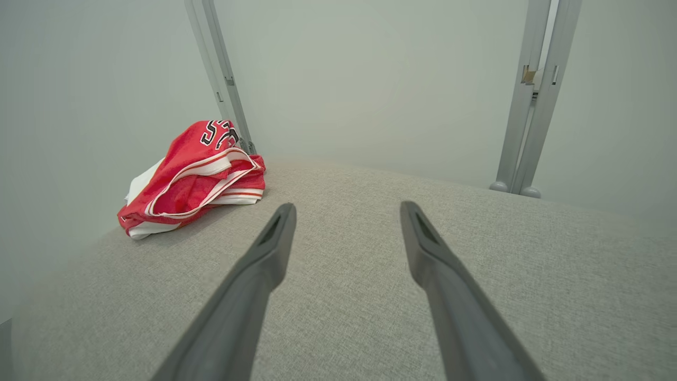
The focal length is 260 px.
depth of pixel (392, 327)
Answer in centimeters. Round it. 21 centimeters
need distance pixel (246, 93) to pixel (256, 299)
Answer in centimeters. Round it. 111 centimeters
Determine the distance from pixel (431, 91) to pixel (377, 150). Answer in centimeters. Round it. 23 centimeters
camera to pixel (184, 361) distance pls
Answer in centimeters. Round it. 5 centimeters
Could you work out the distance between pixel (392, 327) and pixel (184, 361) (centimeters)? Round it. 19 centimeters
Which one's nearer, pixel (431, 91) or pixel (308, 179)? Pixel (308, 179)
Along the optical axis, what's the offset from pixel (256, 299) to pixel (246, 93) (centimeters)? Round it. 97 centimeters
